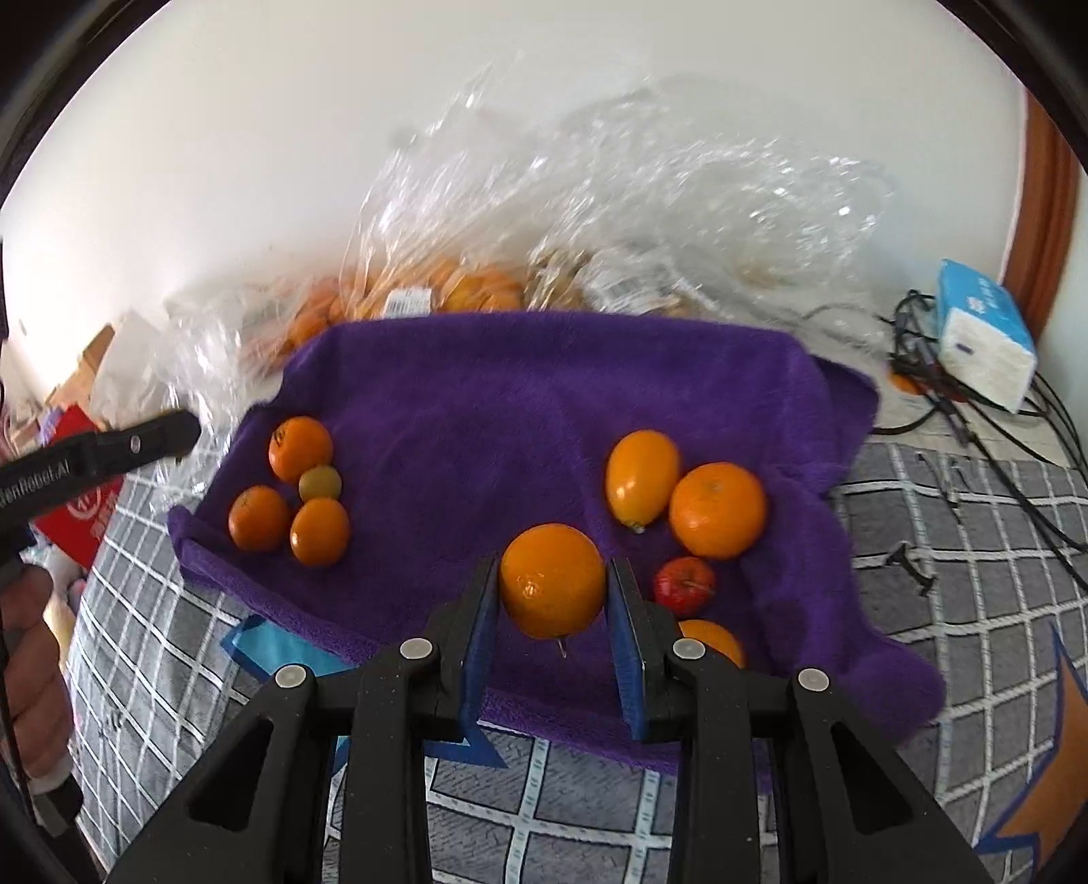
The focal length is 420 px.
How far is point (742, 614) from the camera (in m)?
0.14
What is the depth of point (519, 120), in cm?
23.9
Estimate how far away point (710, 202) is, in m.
0.24
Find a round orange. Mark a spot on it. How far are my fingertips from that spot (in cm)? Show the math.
Where the fingertips would meet: at (555, 579), depth ≈ 12.9 cm
Round orange: at (552, 579), depth ≈ 10.6 cm
Forward = object depth − fingertip depth = 10.6 − 12.9 = -2.3 cm
Right of the fingertips ≈ -0.1 cm
Down from the fingertips ≈ -0.7 cm
Straight-line distance = √(forward² + right² + down²) = √((-2.3)² + (-0.1)² + (-0.7)²) = 2.4 cm
